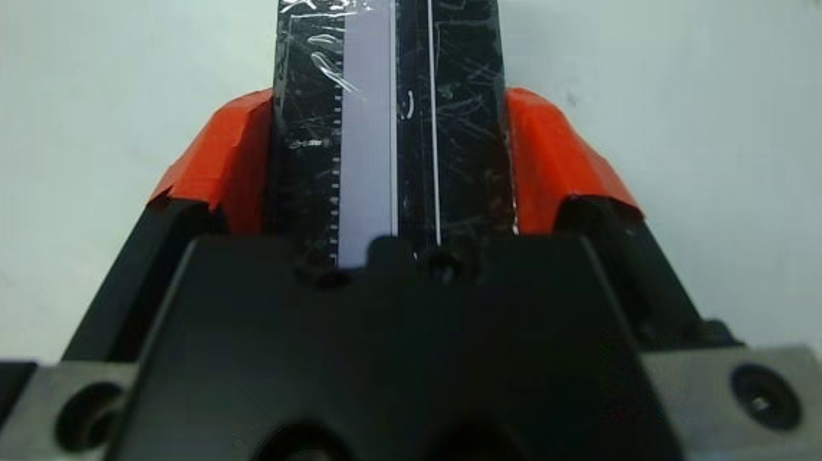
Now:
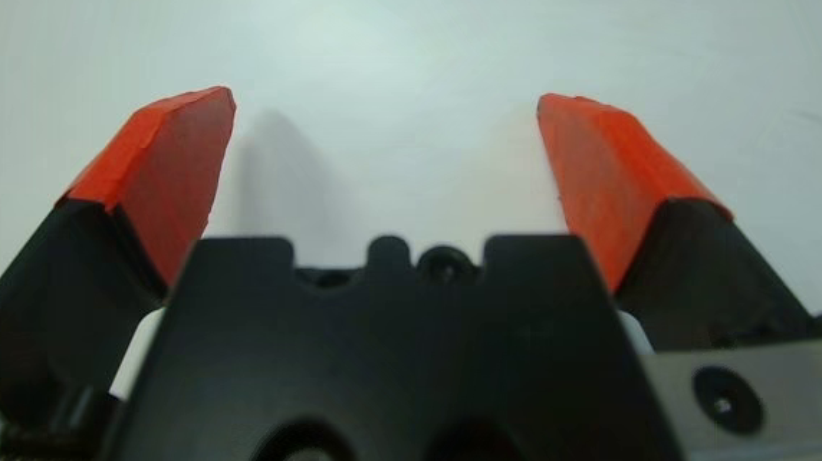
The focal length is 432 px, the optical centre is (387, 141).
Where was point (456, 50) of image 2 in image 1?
hidden
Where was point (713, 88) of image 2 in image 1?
hidden
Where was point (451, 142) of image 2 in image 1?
hidden
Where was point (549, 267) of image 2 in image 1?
on the gripper
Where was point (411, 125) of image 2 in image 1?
hidden
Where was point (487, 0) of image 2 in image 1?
hidden
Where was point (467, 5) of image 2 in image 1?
hidden
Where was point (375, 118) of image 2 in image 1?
hidden
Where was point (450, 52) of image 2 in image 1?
hidden
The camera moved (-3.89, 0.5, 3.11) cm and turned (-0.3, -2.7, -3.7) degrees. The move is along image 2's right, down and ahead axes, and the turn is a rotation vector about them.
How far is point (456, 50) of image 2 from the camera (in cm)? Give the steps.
Match in image 1: hidden, so can't triangulate
Estimated depth ≈ 14.9 cm
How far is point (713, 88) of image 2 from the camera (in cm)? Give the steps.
Match in image 1: hidden, so can't triangulate
Estimated depth ≈ 13.5 cm
